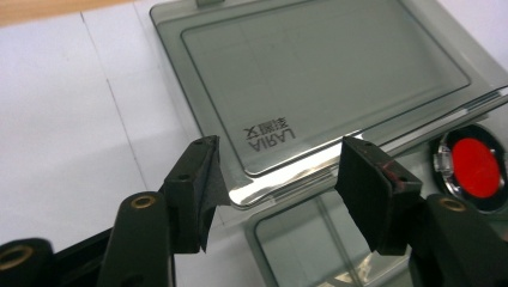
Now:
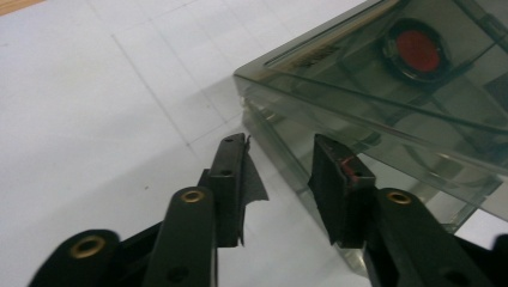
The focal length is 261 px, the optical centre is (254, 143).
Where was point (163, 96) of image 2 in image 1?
[153, 174]
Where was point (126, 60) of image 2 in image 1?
[117, 116]
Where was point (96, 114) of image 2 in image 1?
[62, 185]
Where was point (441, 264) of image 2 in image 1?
on the gripper
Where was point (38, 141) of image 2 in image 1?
out of view
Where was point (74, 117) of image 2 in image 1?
[33, 186]
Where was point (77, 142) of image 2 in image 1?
[28, 223]
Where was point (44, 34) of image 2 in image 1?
[23, 64]
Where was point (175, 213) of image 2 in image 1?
on the gripper
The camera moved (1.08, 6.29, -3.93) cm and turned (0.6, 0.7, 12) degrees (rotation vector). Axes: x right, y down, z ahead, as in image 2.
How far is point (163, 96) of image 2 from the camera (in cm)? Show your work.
Same point in image 1: (153, 174)
Lens distortion: small
With the camera's turn undone = (153, 174) rotated by (-0.6, -0.7, -12) degrees = (158, 198)
Shift in y = 198 - 96 = 102 px
Pixels from centre = 198 - 143 = 55 px
Depth = (focal length * move down - pixels from centre * move ahead) / shift = (261 * 6.29 - 55 * (-3.93)) / 102 = (1641.69 - (-216.15)) / 102 = 1857.84 / 102 = 18.2 cm
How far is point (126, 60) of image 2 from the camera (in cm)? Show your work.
Same point in image 1: (117, 116)
Lens distortion: small
With the camera's turn undone = (117, 116) rotated by (-0.6, -0.7, -12) degrees = (111, 148)
Shift in y = 148 - 60 = 88 px
Pixels from centre = 148 - 143 = 5 px
Depth = (focal length * move down - pixels from centre * move ahead) / shift = (261 * 6.29 - 5 * (-3.93)) / 88 = (1641.69 - (-19.65)) / 88 = 1661.34 / 88 = 18.9 cm
